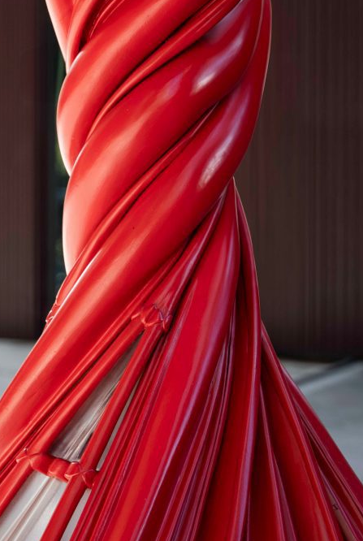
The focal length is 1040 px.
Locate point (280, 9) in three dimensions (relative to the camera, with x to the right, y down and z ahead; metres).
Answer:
(0.72, -1.90, 7.54)

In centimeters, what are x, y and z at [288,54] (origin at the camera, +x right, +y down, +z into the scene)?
(78, -157, 754)

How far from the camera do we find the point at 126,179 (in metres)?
1.41

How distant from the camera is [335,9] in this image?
7.41 metres

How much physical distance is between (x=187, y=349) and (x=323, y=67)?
20.9 feet

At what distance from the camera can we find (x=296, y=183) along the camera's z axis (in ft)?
24.9

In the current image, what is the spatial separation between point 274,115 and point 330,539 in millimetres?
6353

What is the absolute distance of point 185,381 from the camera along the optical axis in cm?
137

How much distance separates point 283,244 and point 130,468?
6377mm

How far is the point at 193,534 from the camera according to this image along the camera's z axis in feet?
4.52

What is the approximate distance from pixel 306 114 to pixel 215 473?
20.7 ft

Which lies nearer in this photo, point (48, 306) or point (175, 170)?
point (175, 170)

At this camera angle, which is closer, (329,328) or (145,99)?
(145,99)

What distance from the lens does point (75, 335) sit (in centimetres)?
141

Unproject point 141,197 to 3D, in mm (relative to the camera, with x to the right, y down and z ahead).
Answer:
(-54, -98, 1408)

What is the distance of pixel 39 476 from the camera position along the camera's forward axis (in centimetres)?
141

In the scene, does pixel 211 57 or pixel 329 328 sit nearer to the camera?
pixel 211 57

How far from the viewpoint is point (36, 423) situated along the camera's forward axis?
1.41 meters

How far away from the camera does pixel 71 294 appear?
143 cm

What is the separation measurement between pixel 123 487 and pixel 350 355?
6.34 meters

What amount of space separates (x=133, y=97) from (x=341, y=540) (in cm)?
67
